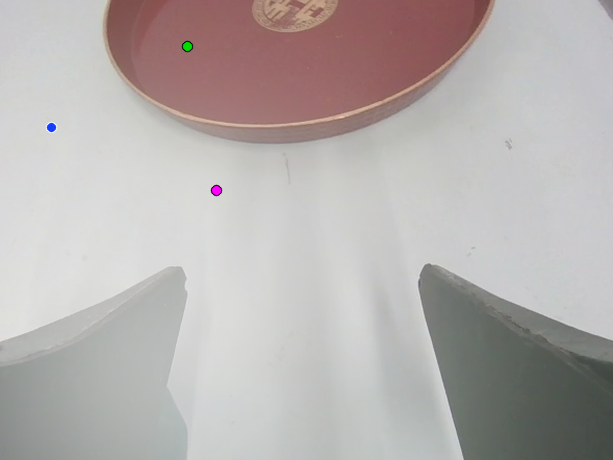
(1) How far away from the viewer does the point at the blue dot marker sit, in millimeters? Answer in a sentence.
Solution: Measured from the camera, the point at the blue dot marker is 310 millimeters away.
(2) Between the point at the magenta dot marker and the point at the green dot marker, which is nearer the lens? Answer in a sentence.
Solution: From the camera's viewpoint, the closer of the point at the green dot marker and the point at the magenta dot marker is the point at the magenta dot marker.
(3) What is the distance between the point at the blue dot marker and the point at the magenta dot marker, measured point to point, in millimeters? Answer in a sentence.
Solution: The actual distance between the point at the blue dot marker and the point at the magenta dot marker is close to 155 millimeters.
